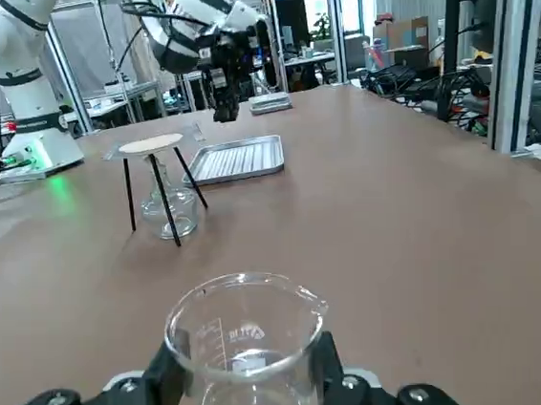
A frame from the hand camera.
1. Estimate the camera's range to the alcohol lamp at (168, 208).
18.7 inches.
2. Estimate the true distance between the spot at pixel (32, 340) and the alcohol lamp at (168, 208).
8.0 inches.
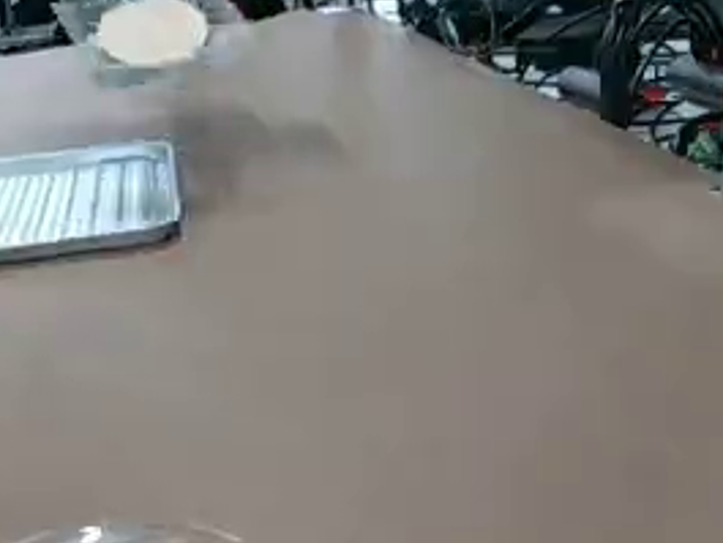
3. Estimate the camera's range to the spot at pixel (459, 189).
30.4 inches.
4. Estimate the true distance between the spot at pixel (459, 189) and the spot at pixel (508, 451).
14.3 inches.
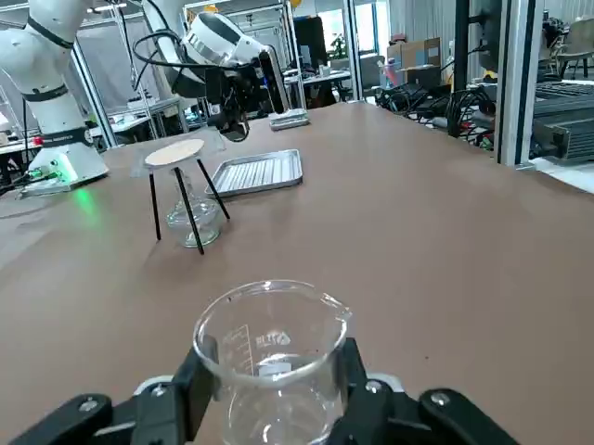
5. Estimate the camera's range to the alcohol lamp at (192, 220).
19.0 inches.
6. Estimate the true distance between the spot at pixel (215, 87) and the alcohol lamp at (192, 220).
9.4 inches.
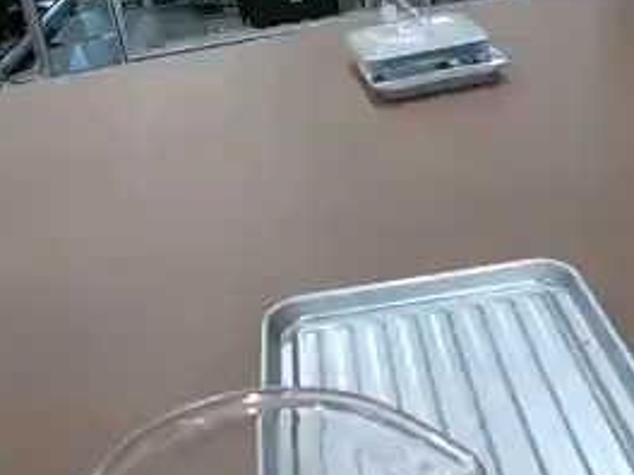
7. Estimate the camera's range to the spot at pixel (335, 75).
43.6 inches.
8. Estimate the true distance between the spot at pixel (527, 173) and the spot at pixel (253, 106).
15.4 inches.
